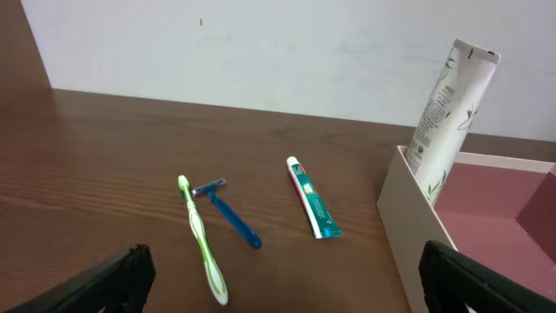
**Question:** How far does the toothpaste at pixel column 321, row 221 sit from the gripper fingertips?
**Answer:** 24.1 cm.

**Question:** How far does the white leaf-printed tube at pixel column 472, row 62 sit from the gripper fingertips?
**Answer:** 24.9 cm.

**Question:** How far does the toothbrush at pixel column 215, row 278 sit from the gripper fingertips?
**Answer:** 18.5 cm.

**Question:** How far does the blue razor at pixel column 207, row 189 sit from the gripper fingertips?
**Answer:** 28.9 cm.

